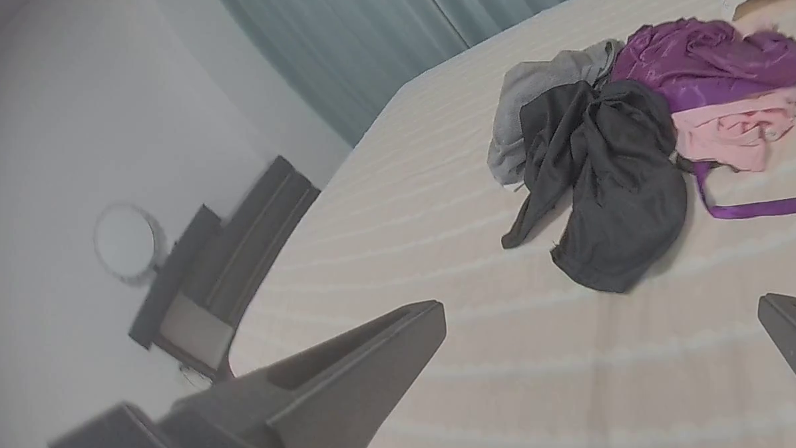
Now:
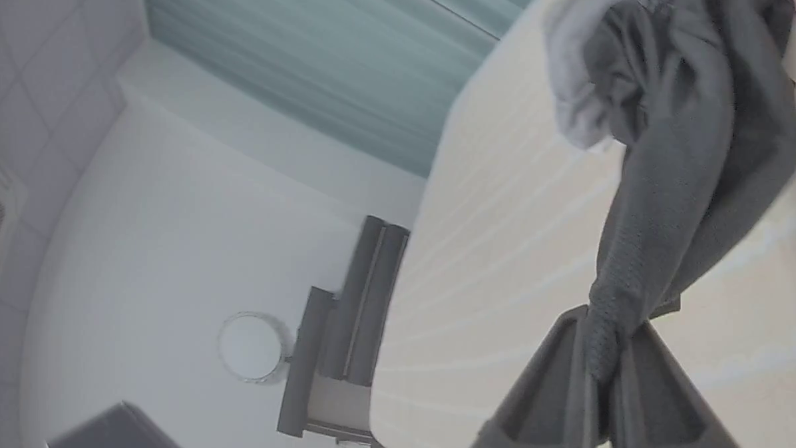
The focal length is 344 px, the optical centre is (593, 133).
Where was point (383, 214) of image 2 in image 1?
[294, 161]
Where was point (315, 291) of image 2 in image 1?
[204, 211]
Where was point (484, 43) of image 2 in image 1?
[452, 42]
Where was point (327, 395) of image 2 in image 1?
[184, 317]
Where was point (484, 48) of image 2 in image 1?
[451, 47]
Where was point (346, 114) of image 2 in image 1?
[298, 51]
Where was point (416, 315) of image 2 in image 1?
[307, 269]
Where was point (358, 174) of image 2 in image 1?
[285, 112]
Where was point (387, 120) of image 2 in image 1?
[334, 73]
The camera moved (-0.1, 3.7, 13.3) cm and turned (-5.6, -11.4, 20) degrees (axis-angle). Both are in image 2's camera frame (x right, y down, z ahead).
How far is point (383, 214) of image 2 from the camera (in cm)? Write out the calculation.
Same point in image 1: (294, 161)
Lens distortion: too large to triangulate
Depth: about 238.9 cm
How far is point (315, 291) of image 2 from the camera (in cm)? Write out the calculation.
Same point in image 1: (204, 211)
Lens distortion: too large to triangulate
Depth: about 177.6 cm
